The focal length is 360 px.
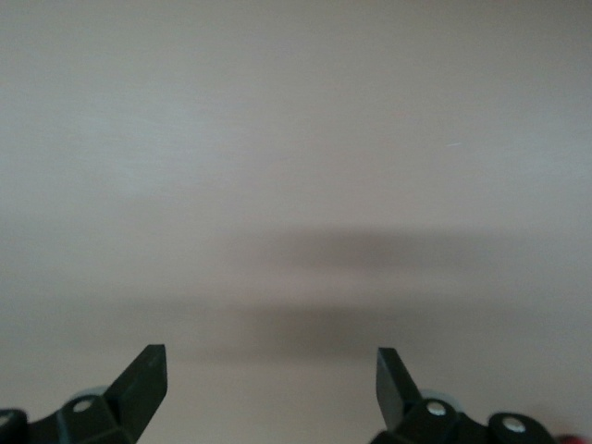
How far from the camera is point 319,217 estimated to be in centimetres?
28.6

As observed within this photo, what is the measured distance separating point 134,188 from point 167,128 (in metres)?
0.054

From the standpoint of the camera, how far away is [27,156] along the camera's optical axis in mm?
279

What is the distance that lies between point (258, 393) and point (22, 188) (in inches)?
9.95

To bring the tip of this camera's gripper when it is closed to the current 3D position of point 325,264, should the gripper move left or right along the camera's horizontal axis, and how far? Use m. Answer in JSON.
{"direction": "right", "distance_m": 0.032}

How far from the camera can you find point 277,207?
0.935ft

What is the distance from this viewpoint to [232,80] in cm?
27.5

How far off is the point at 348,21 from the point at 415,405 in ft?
0.877

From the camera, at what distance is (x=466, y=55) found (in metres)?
0.276

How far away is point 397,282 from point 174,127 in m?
0.217

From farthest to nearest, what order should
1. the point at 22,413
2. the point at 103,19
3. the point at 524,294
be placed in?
the point at 524,294, the point at 103,19, the point at 22,413

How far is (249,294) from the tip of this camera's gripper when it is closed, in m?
0.131

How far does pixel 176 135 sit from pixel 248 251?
4.20 inches

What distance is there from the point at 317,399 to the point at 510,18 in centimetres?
34.2

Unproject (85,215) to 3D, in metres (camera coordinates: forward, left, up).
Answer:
(0.284, 0.170, 0.006)

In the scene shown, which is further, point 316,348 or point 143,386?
point 316,348

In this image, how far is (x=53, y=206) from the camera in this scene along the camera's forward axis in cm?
28.3

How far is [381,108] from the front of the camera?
0.915 ft

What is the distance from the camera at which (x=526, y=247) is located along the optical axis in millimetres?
291

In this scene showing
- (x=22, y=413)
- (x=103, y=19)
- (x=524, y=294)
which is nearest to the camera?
(x=22, y=413)

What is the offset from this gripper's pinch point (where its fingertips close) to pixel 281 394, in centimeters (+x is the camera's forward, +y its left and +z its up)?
(13.6, 0.3, -8.4)

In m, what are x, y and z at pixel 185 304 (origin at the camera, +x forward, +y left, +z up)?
(0.291, 0.092, -0.066)

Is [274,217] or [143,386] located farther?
[274,217]

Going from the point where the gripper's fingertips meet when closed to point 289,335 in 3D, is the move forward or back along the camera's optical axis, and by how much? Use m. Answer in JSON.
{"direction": "forward", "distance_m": 0.132}

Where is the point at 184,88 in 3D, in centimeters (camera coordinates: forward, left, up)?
(27.5, 8.8, 10.5)

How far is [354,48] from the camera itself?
0.275m
